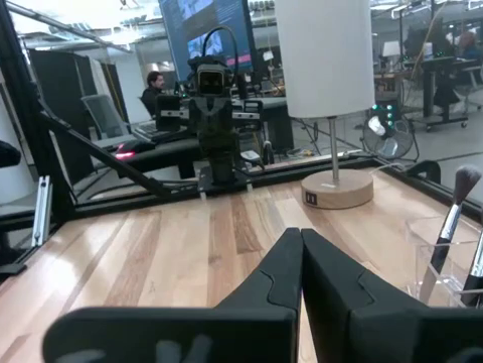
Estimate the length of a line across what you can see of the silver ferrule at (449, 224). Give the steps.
Physical size ≈ 3.5 cm
Edge pixels: (445, 238), (456, 205)
Apparent size = sqrt((456 - 445)^2 + (238 - 205)^2) = 35 px
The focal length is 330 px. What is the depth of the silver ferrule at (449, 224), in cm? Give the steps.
Depth = focal length * physical size / apparent size = 330 * 3.5 / 35 = 33.0 cm
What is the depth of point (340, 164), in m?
0.800
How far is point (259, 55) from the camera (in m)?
0.987
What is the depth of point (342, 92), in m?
0.531
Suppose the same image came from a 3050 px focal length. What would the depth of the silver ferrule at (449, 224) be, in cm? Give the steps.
Depth = focal length * physical size / apparent size = 3050 * 3.5 / 35 = 305.0 cm
